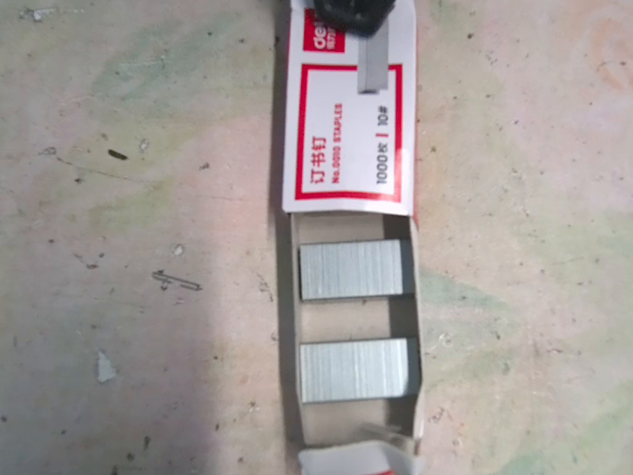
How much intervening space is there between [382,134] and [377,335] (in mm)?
44

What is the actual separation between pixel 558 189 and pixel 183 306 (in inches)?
3.89

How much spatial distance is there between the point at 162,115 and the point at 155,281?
41 mm

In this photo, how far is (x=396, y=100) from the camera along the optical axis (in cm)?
10.2

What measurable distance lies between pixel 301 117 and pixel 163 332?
5.8 cm

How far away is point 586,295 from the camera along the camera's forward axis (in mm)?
100

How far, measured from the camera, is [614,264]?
0.101 meters

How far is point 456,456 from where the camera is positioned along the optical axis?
0.306 ft

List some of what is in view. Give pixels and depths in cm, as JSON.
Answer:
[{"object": "sleeve", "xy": [346, 144], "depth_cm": 10.1}, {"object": "drawn-out tray", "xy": [346, 318], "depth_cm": 10.4}]

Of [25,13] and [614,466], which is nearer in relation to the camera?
[614,466]

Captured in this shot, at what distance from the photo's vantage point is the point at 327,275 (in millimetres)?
103

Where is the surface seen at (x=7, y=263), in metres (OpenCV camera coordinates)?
(-0.076, 0.007, 0.115)

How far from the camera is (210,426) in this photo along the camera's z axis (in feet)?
0.329

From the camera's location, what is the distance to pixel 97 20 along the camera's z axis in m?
0.130

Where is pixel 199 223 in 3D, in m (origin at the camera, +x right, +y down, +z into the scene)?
(-0.029, -0.002, 0.113)

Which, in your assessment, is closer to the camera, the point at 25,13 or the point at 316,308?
the point at 316,308

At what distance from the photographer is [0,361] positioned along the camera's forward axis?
10.9cm

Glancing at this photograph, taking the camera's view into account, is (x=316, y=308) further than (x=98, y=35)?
No
